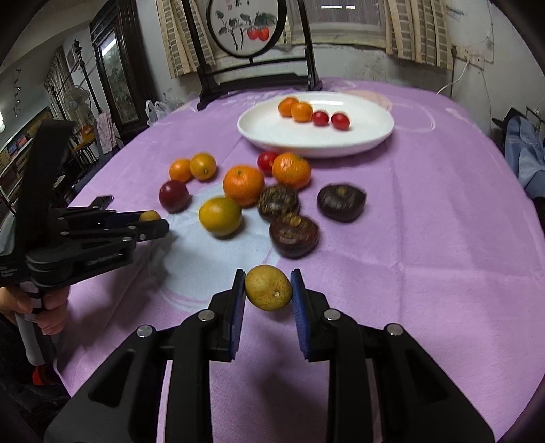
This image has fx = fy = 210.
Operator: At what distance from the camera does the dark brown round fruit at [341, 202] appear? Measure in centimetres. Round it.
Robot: Depth: 18 centimetres.
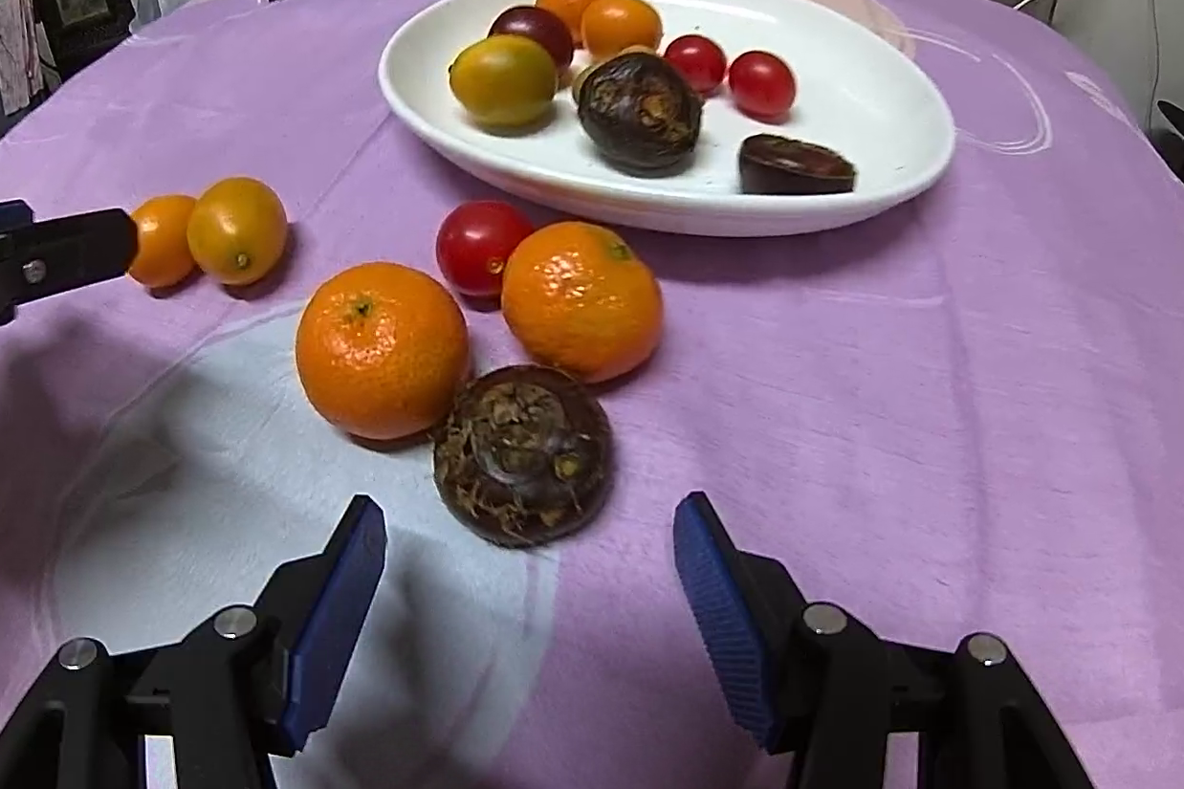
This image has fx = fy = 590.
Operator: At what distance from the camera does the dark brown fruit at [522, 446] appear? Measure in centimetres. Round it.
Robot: Depth: 13 centimetres.
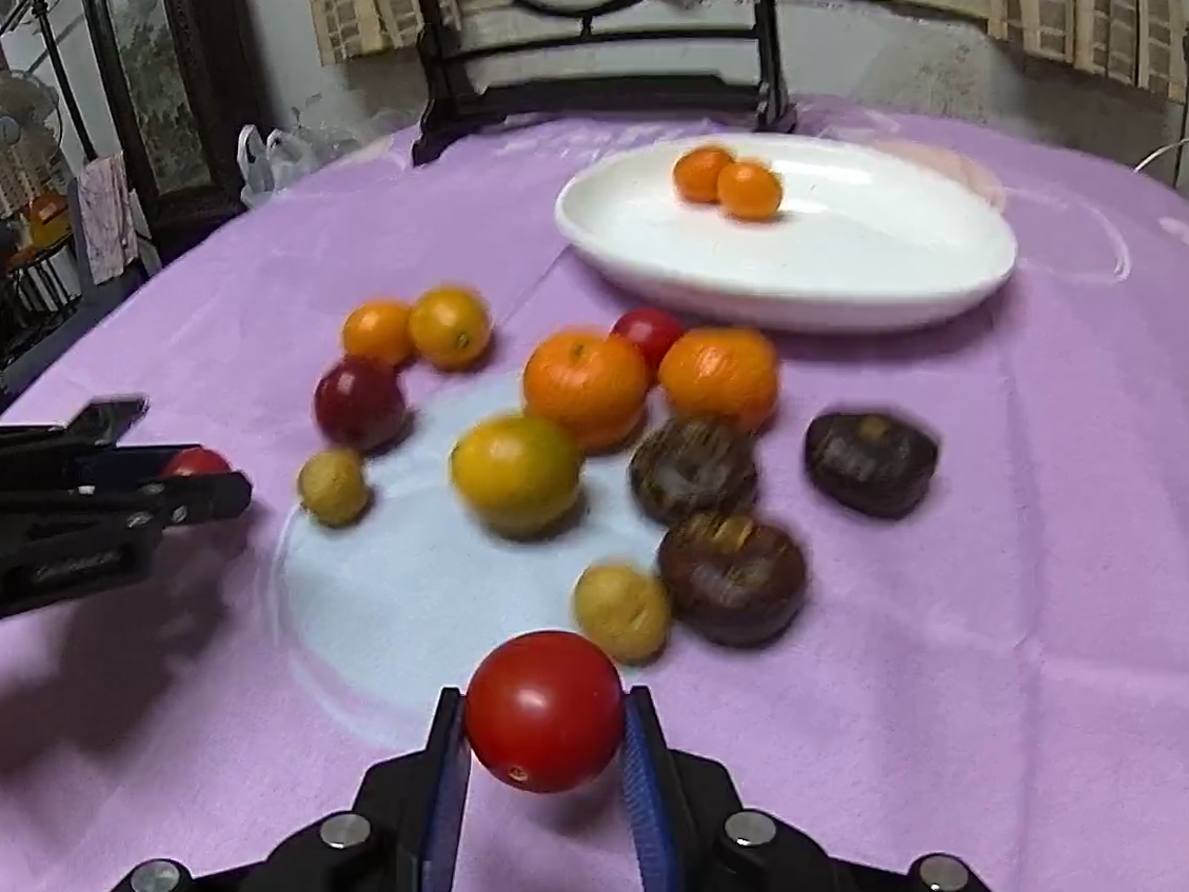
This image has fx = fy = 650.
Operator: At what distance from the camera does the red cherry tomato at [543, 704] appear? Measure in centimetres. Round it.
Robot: Depth: 10 centimetres.
